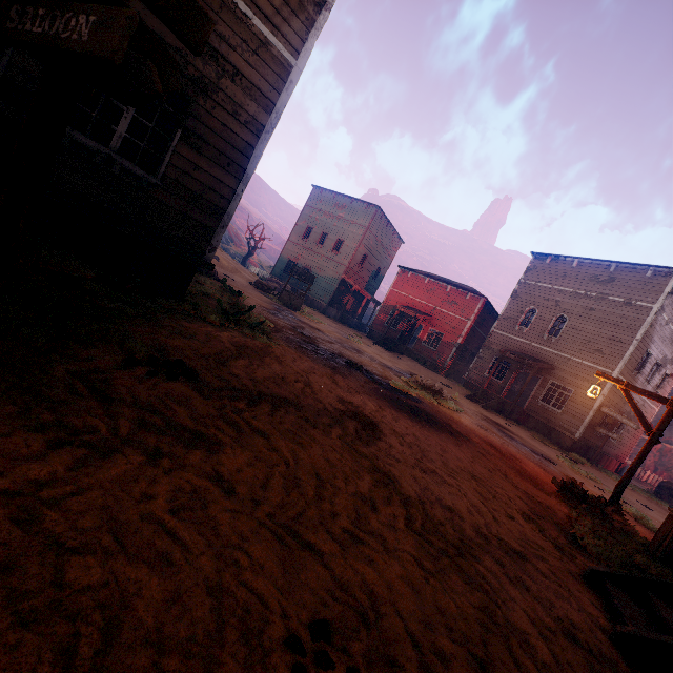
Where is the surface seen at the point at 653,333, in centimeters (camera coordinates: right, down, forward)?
(1721, -14, 1827)

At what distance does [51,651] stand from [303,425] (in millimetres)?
3006

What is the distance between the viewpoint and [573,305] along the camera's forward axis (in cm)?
2081

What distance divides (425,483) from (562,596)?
63.2 inches

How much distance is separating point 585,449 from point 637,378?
5.04 m

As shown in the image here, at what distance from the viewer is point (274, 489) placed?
255cm

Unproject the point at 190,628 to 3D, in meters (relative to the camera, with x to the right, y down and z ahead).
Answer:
(-0.61, 1.22, 1.41)

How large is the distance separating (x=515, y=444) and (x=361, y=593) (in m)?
12.1

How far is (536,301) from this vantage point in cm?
2273

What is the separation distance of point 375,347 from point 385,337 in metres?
4.92

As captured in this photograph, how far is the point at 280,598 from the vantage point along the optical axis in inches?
68.4

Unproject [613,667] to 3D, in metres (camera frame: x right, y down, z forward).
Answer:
(2.14, 2.56, 2.60)

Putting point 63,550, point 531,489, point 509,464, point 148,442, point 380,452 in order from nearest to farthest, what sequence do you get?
1. point 63,550
2. point 148,442
3. point 380,452
4. point 531,489
5. point 509,464

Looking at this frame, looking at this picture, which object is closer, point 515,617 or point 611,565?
point 515,617

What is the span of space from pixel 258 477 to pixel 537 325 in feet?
78.6

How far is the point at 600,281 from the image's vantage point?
65.9 feet

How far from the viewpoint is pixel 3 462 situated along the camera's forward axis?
1.67m

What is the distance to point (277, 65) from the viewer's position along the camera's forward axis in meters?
6.05

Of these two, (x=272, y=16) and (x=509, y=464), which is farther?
(x=509, y=464)

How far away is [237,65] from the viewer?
5711 mm

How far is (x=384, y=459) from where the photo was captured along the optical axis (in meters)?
4.38

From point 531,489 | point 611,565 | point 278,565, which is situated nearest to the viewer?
point 278,565

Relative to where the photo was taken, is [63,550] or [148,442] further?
[148,442]
